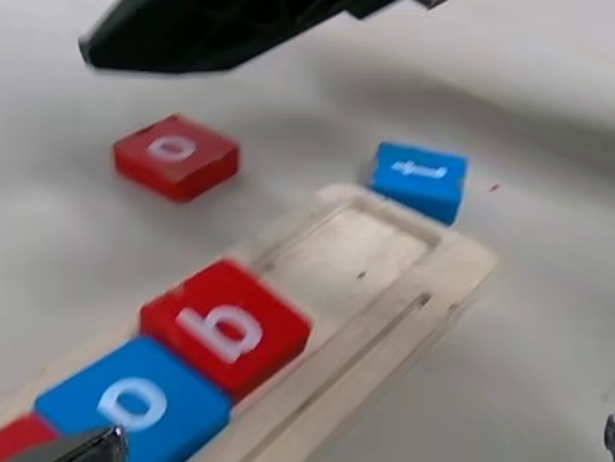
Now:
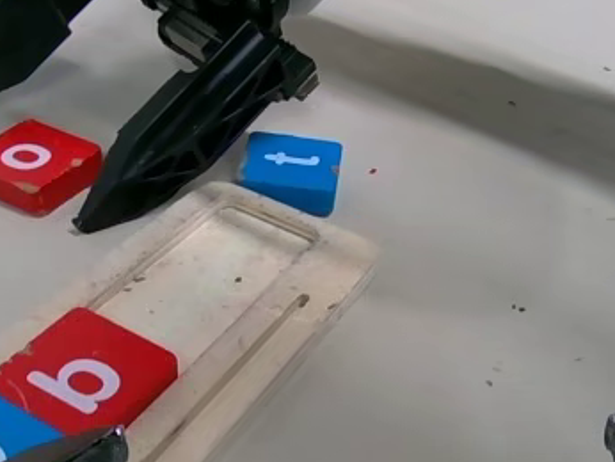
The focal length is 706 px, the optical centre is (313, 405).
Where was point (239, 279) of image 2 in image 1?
[363, 274]
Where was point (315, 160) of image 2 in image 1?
[442, 172]
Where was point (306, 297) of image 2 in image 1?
[428, 296]
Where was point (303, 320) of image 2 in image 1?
[424, 317]
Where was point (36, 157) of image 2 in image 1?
[181, 149]
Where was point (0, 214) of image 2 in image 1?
[145, 197]
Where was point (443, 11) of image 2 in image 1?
[567, 44]
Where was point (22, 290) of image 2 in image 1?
[162, 266]
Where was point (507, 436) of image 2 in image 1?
out of view
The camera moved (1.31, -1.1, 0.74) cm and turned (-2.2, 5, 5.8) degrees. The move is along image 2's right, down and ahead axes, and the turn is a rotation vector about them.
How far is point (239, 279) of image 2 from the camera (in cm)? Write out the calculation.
Match in image 1: (363, 274)
Lens distortion: small
With the camera's turn undone = (363, 274) rotated by (2.2, -5, -5.8) degrees = (287, 245)
Shift in x = 287 − 239 = 48 px
Pixels from centre = 287 − 313 = -26 px
Depth = (focal length × move right − pixels from centre × move ahead) ÷ shift = (706 × 1.31 − (-26) × 0.74) ÷ 48 = (924.86 − (-19.24)) ÷ 48 = 944.1 ÷ 48 = 19.7 cm
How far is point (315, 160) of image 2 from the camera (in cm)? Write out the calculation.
Match in image 1: (442, 172)
Lens distortion: small
With the camera's turn undone = (442, 172) rotated by (2.2, -5, -5.8) degrees = (355, 135)
Shift in x = 355 − 315 = 40 px
Pixels from centre = 355 − 313 = 42 px
Depth = (focal length × move right − pixels from centre × move ahead) ÷ shift = (706 × 1.31 − 42 × 0.74) ÷ 40 = (924.86 − 31.08) ÷ 40 = 893.78 ÷ 40 = 22.3 cm
